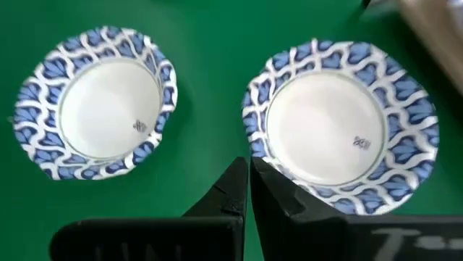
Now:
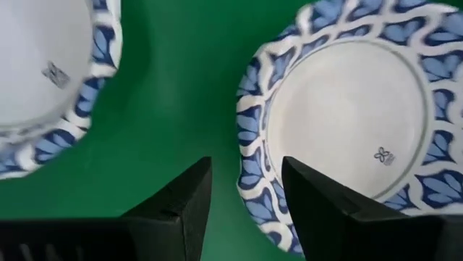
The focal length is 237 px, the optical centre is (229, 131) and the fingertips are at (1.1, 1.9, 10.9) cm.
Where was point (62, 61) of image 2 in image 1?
[143, 117]
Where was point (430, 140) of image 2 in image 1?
[387, 123]
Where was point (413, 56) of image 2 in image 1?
[350, 73]
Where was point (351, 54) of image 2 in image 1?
[312, 82]
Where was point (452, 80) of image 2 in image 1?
[379, 80]
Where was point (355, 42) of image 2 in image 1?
[311, 74]
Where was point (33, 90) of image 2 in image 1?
[127, 136]
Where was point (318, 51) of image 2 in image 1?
[289, 83]
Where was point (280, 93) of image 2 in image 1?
[271, 112]
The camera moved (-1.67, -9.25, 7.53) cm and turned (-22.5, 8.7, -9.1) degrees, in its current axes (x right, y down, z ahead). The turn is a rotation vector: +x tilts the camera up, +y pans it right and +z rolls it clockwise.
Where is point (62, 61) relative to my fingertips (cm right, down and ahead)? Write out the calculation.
Match in image 1: (143, 117)
Lens distortion: small
Corrected for the turn = (143, 117) rotated by (22.5, -8.7, 9.1) degrees = (97, -10)
Parallax in y = -10 − 61 = -71 px
Pixels from centre = -10 − 131 = -141 px
Depth = (focal length × move down − pixels from centre × move ahead) / parallax = (237 × (-9.25) − (-141) × 7.53) / (-71) = (-2192.25 − (-1061.73)) / (-71) = -1130.52 / (-71) = 15.9 cm
Right of the camera ≈ -11.4 cm
Down from the camera ≈ -4.8 cm
From the fingertips = (right, down, depth) − fingertips = (-11.4, -4.8, 15.9) − (1.1, 1.9, 10.9) = (-12.5, -6.7, 5.0) cm
Would the fingertips close on that exact spot? no
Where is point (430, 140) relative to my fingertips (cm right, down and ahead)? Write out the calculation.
Match in image 1: (387, 123)
Lens distortion: small
Corrected for the turn = (387, 123) rotated by (22.5, -8.7, 9.1) degrees = (355, 52)
Parallax in y = 52 − 140 = -88 px
Pixels from centre = 52 − 131 = -79 px
Depth = (focal length × move down − pixels from centre × move ahead) / parallax = (237 × (-9.25) − (-79) × 7.53) / (-88) = (-2192.25 − (-594.87)) / (-88) = -1597.38 / (-88) = 18.2 cm
Right of the camera ≈ 15.6 cm
Down from the camera ≈ 0.7 cm
From the fingertips = (right, down, depth) − fingertips = (15.6, 0.7, 18.2) − (1.1, 1.9, 10.9) = (14.5, -1.2, 7.3) cm
Would the fingertips close on that exact spot? no
